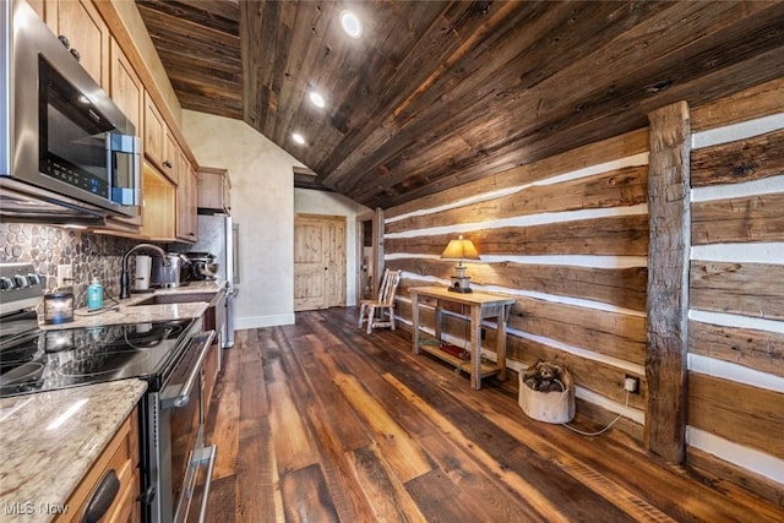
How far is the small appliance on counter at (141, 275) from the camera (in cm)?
257.0
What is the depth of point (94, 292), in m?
1.786
